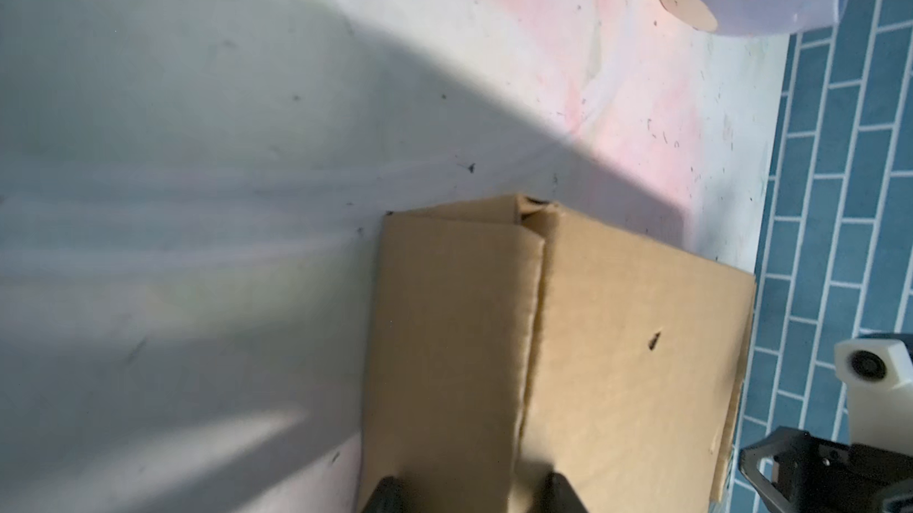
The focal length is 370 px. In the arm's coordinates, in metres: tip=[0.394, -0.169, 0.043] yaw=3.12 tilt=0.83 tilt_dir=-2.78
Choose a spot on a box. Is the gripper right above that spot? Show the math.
Box: pixel (558, 340)
Spot straight below the gripper: (471, 479)
Gap right in the image ~ 0.008 m
Gap up in the image ~ 0.037 m
Image right, in the arm's axes = (cos(yaw), sin(yaw)) = (cos(3.12), sin(3.12)) = (-1.000, 0.022)
Image up, in the arm's axes = (-sin(yaw), cos(yaw)) = (-0.022, -1.000)
Move = gap right * image right + gap up * image up = 0.008 * (-1.000, 0.022) + 0.037 * (-0.022, -1.000) = (-0.009, -0.037) m
New position = tip + move = (0.394, -0.169) + (-0.009, -0.037) = (0.385, -0.206) m
Length of the move = sqrt((-0.009)**2 + (-0.037)**2) = 0.038 m
Lined up (within 0.02 m)? 0.038 >= 0.02, so no
